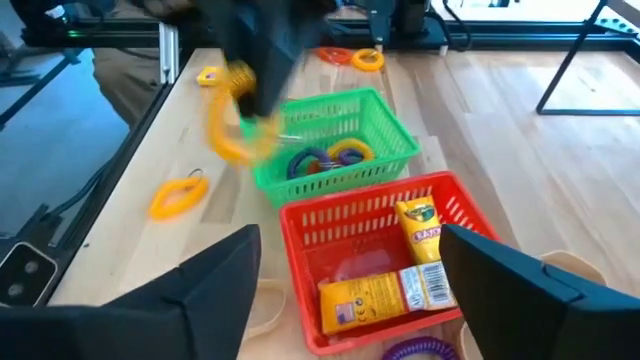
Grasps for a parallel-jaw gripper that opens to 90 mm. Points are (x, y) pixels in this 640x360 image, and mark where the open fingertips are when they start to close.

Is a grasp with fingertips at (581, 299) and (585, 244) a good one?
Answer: Yes

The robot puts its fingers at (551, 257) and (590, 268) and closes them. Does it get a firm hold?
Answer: No

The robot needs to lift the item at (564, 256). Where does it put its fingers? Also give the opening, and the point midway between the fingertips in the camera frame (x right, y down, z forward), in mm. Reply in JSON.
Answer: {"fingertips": [[567, 276], [573, 249]], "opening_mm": 31, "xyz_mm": [214, 73, 281]}

